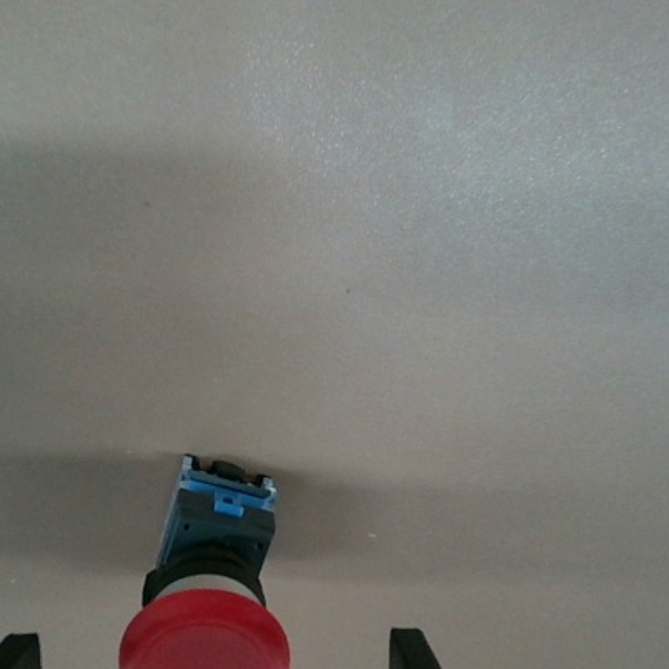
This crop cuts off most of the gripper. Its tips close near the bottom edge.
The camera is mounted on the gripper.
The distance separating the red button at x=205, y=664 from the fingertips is 2.4 centimetres.
